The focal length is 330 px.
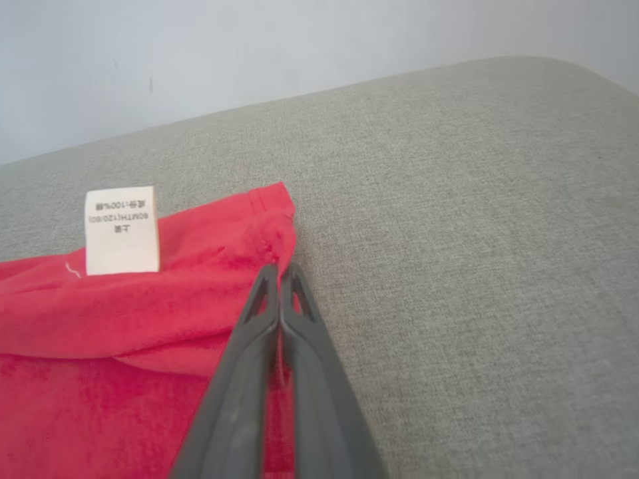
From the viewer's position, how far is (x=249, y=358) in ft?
0.222

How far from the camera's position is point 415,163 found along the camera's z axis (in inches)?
8.08

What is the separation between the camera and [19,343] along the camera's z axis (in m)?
0.116

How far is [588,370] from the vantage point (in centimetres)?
11.3

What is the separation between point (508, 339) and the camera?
4.84 inches

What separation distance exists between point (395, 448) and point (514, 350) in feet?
0.187

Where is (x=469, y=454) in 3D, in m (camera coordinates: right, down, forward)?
(0.047, 0.067, 0.099)

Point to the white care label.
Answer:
[121,229]

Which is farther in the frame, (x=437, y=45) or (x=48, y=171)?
(x=437, y=45)

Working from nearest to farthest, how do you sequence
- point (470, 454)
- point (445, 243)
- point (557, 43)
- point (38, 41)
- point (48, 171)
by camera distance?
point (470, 454) → point (445, 243) → point (48, 171) → point (38, 41) → point (557, 43)

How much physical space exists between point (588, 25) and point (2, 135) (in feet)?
2.825

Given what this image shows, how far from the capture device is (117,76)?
0.436 meters

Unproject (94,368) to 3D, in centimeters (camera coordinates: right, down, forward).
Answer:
(-8.9, 5.1, 11.6)

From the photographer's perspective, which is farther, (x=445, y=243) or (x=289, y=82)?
(x=289, y=82)

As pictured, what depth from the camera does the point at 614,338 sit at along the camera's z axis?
0.392ft

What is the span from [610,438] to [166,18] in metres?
0.536

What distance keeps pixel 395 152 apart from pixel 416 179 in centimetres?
3.2

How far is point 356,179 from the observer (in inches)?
7.84
